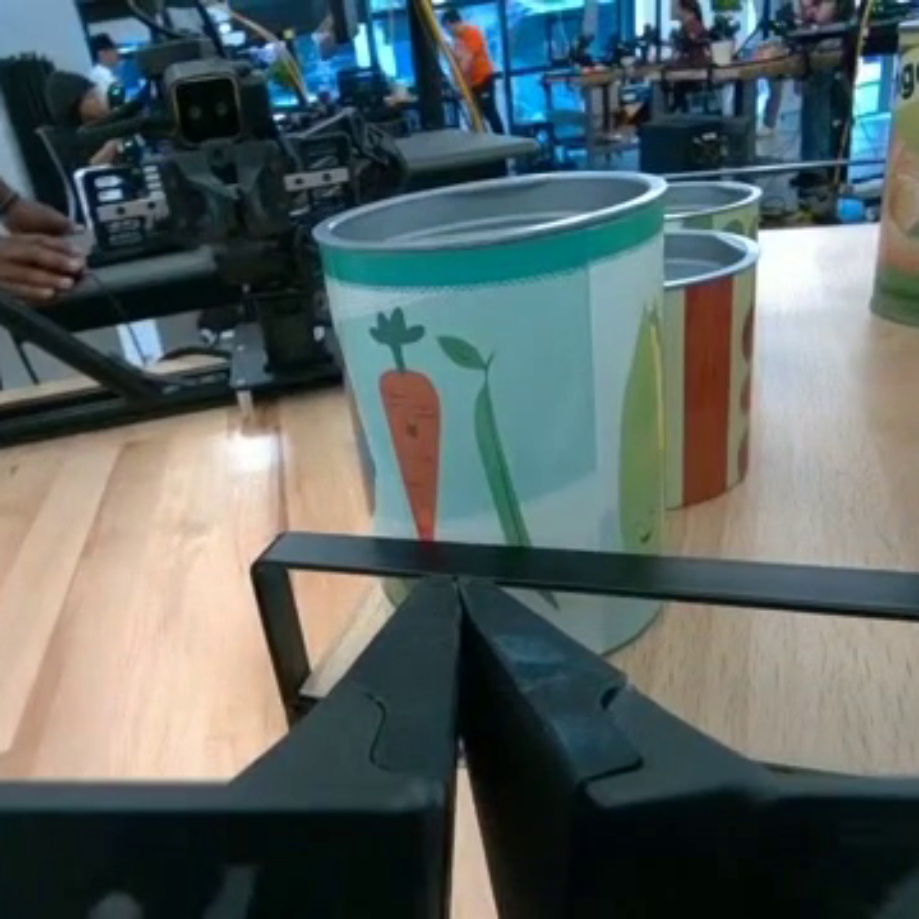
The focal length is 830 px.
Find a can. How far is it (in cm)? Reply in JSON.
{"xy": [488, 276], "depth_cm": 13.3}
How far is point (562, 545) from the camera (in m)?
0.155
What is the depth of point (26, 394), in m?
0.850
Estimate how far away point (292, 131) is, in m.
0.583
